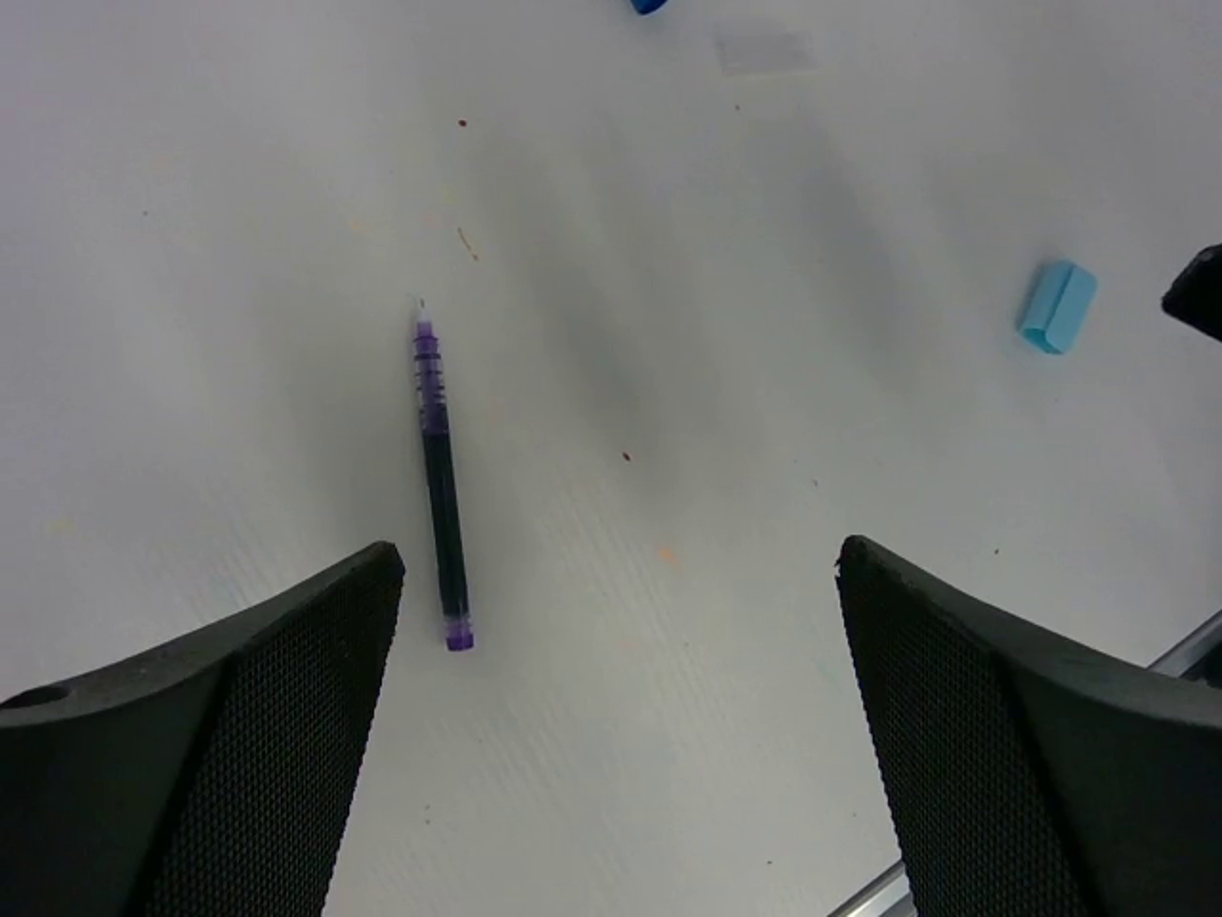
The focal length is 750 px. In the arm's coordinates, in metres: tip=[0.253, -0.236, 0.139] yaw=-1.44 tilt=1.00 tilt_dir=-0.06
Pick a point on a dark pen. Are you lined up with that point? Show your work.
Dark pen: pixel (442, 486)
Spot straight below the gripper: (513, 543)
Error right in the picture ≈ -0.026 m
Error up in the picture ≈ 0.021 m
Picture right, in the arm's axes = (cos(yaw), sin(yaw)) = (cos(-1.44), sin(-1.44)) = (0.130, -0.991)
Picture up, in the arm's axes = (-sin(yaw), cos(yaw)) = (0.991, 0.130)
Move = error right · picture right + error up · picture up = -0.026 · (0.130, -0.991) + 0.021 · (0.991, 0.130) = (0.017, 0.028) m
New position = tip + move = (0.253, -0.236) + (0.017, 0.028) = (0.270, -0.208) m
Distance to move = √(0.017² + 0.028²) = 0.033 m
Lined up (within 0.02 m)? 0.033 ≥ 0.02, so no
